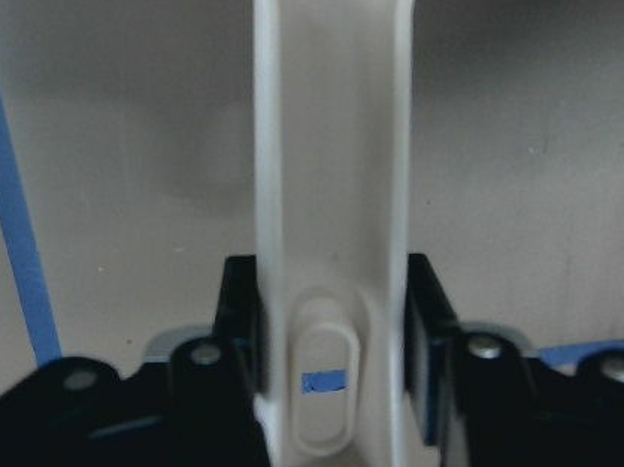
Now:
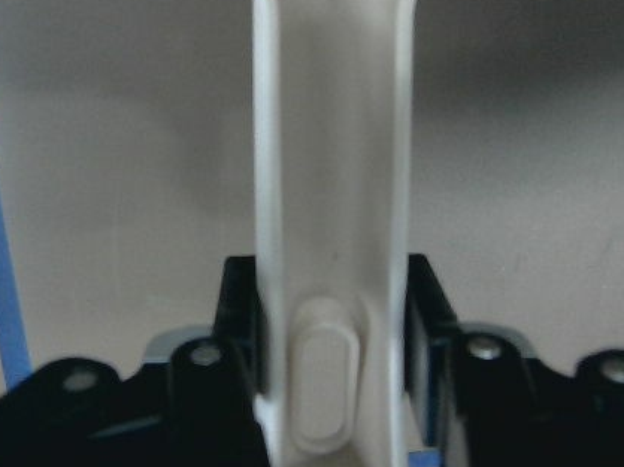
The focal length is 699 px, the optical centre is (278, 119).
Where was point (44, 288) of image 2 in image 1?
[52, 193]
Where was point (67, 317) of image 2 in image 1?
[79, 223]
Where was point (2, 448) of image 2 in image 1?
on the gripper
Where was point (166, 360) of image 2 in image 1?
on the gripper
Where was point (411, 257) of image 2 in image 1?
on the gripper
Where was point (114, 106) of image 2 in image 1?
out of view
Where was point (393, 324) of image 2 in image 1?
moved
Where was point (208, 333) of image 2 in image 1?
on the gripper
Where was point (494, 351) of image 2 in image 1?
on the gripper
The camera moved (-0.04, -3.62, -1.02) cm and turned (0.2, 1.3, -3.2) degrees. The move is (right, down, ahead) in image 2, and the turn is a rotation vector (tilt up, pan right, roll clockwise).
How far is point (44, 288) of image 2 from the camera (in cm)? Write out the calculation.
Same point in image 1: (52, 193)
Lens distortion: small
With the camera's turn undone = (52, 193) rotated by (-0.2, -1.3, 3.2) degrees = (30, 183)
Shift in y = 183 - 288 = -105 px
Pixels from centre = 183 - 119 = 64 px
Depth = (focal length * move down - pixels from centre * move ahead) / shift = (699 * (-3.62) - 64 * (-1.02)) / (-105) = (-2530.38 - (-65.28)) / (-105) = -2465.1 / (-105) = 23.5 cm
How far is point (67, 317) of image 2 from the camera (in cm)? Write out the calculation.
Same point in image 1: (79, 223)
Lens distortion: small
With the camera's turn undone = (79, 223) rotated by (-0.2, -1.3, 3.2) degrees = (56, 214)
Shift in y = 214 - 317 = -103 px
Pixels from centre = 214 - 119 = 95 px
Depth = (focal length * move down - pixels from centre * move ahead) / shift = (699 * (-3.62) - 95 * (-1.02)) / (-103) = (-2530.38 - (-96.9)) / (-103) = -2433.48 / (-103) = 23.6 cm
